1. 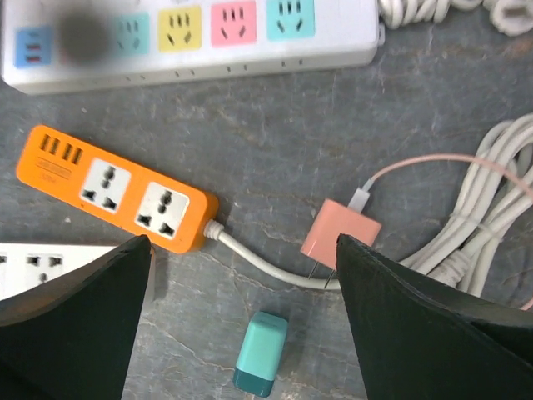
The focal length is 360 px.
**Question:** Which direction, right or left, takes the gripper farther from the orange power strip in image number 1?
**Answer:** right

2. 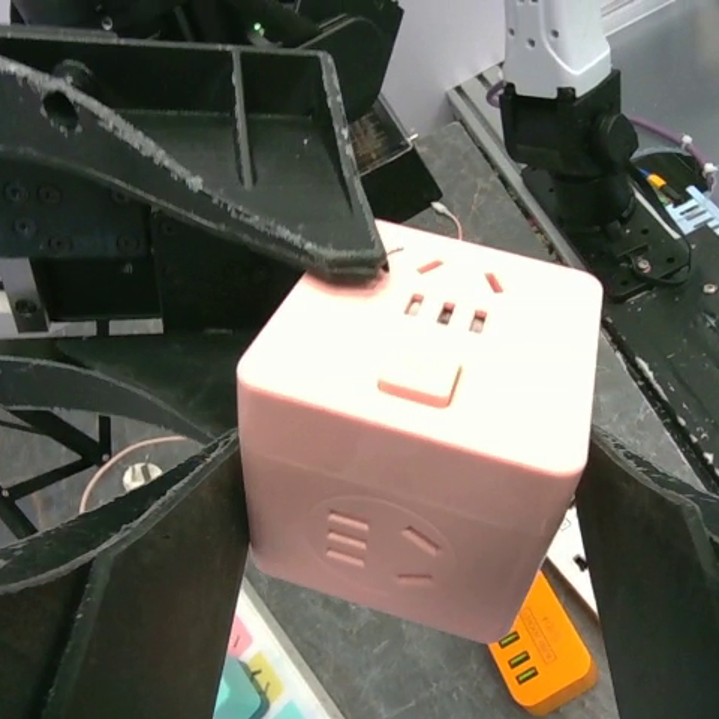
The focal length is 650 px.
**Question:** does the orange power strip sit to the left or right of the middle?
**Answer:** right

